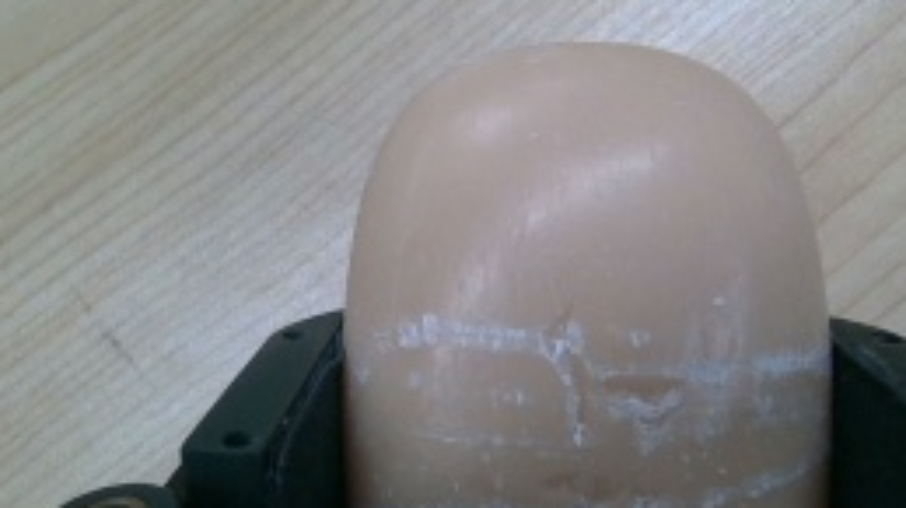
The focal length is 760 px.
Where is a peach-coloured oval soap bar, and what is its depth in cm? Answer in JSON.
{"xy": [589, 313], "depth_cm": 7.5}
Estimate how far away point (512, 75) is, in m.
0.085
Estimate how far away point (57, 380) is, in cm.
13.4
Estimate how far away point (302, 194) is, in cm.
13.2
